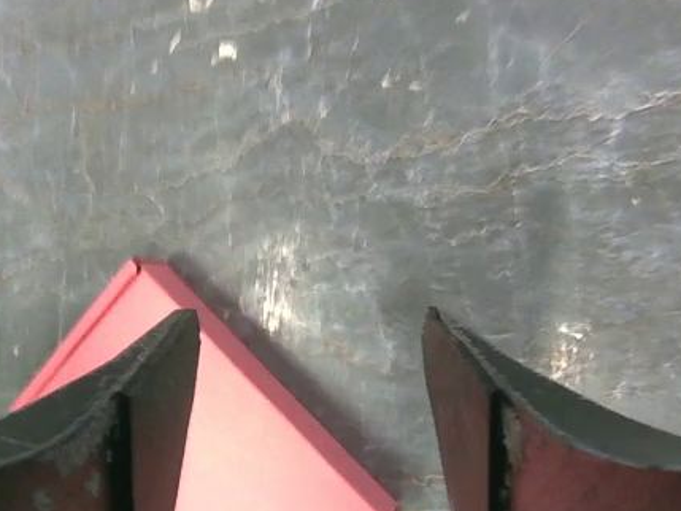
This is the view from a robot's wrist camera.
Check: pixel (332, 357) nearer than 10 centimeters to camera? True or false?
False
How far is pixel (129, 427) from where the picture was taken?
9.2 centimeters
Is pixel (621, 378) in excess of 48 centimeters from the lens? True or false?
False
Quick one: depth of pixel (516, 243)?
21.3 centimeters
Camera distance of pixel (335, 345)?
22.8 centimeters
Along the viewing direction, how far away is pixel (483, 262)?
21.5 centimeters
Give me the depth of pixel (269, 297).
23.4 centimeters
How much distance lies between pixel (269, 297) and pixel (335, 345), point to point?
3.1 centimeters
